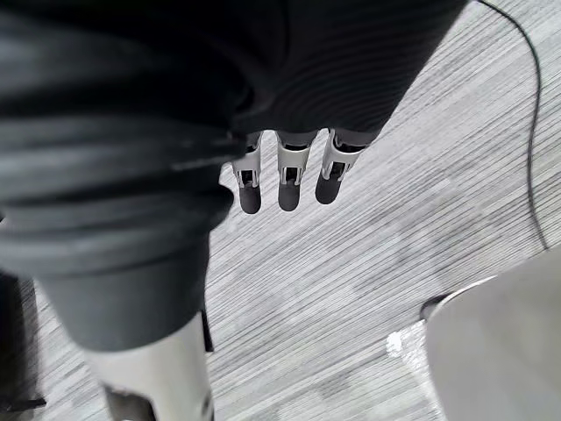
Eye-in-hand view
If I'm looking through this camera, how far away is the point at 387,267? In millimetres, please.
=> 538 millimetres
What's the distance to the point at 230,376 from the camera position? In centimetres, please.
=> 66.7 centimetres
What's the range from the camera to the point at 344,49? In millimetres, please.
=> 52 millimetres
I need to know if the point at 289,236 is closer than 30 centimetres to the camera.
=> no
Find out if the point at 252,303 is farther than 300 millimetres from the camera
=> yes
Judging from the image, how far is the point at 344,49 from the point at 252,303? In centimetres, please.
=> 65.5 centimetres
